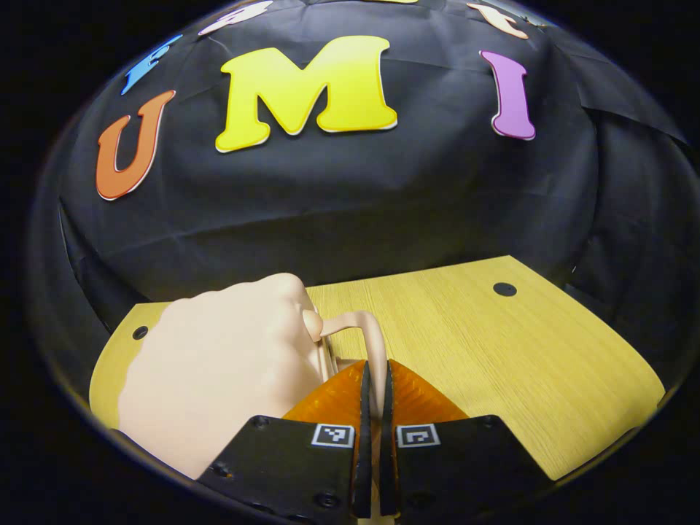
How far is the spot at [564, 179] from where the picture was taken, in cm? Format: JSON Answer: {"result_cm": 39.0}
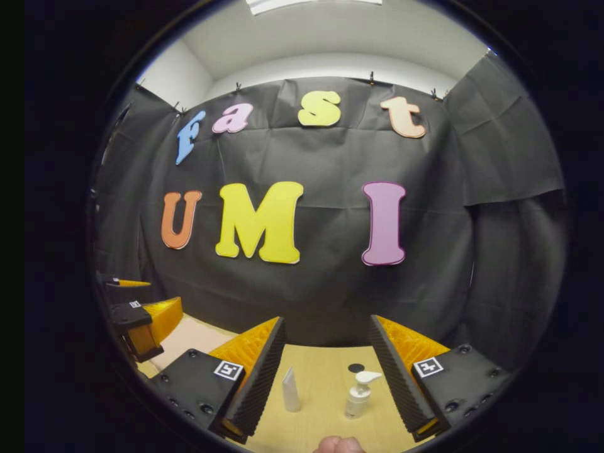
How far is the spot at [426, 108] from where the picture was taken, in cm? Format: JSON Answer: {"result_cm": 71.9}
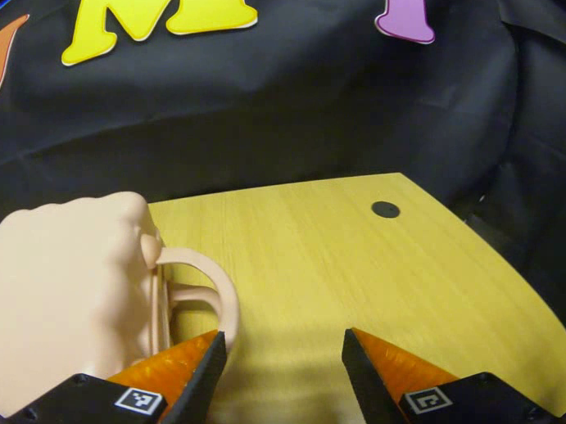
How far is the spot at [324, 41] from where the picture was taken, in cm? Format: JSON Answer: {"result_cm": 33.7}
